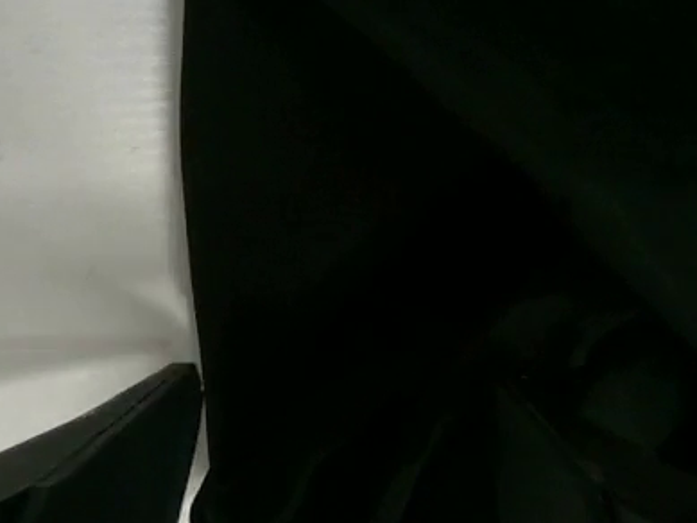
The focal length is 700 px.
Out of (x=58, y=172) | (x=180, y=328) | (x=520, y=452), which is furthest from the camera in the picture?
(x=180, y=328)

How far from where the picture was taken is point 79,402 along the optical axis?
0.16 meters

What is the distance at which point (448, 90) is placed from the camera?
123 mm

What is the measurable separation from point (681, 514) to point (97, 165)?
0.12 meters

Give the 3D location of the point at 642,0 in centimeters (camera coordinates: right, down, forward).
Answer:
(5.1, -4.5, 12.2)

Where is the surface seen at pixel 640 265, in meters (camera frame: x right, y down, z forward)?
(0.054, 0.001, 0.128)

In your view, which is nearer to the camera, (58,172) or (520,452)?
(520,452)

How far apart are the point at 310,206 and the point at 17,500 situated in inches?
3.01

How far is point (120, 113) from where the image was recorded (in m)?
0.13

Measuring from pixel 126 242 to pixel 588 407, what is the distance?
3.97 inches

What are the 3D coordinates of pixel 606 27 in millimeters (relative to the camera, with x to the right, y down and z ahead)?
(45, -41, 123)

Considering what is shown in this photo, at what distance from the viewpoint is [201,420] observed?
0.16m

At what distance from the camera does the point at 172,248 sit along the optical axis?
149mm

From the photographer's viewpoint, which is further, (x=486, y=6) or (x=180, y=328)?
(x=180, y=328)

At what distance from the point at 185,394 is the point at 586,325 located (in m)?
0.08

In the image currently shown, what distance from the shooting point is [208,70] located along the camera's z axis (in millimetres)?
130

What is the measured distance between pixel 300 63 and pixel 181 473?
80 millimetres

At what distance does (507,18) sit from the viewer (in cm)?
12.1

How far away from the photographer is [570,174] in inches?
4.93

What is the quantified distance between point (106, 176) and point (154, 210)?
0.01m

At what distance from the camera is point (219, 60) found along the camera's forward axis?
129 millimetres

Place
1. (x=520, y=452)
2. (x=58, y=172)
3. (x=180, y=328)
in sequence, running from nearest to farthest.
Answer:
(x=520, y=452)
(x=58, y=172)
(x=180, y=328)
